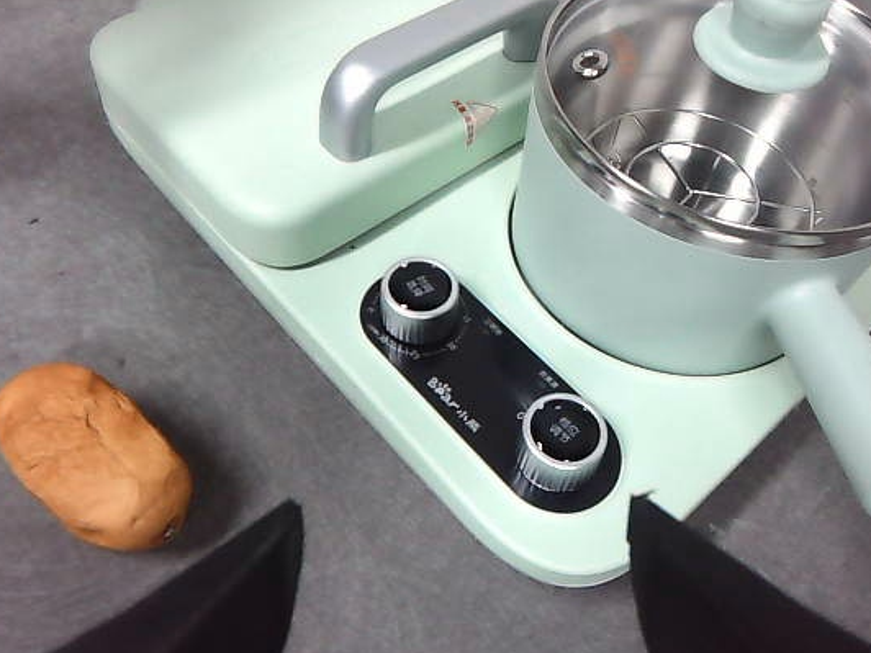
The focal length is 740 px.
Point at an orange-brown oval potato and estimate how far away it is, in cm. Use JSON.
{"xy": [74, 437], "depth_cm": 29.5}
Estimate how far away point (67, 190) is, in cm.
42.2
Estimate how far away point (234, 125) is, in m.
0.333
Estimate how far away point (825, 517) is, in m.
0.349
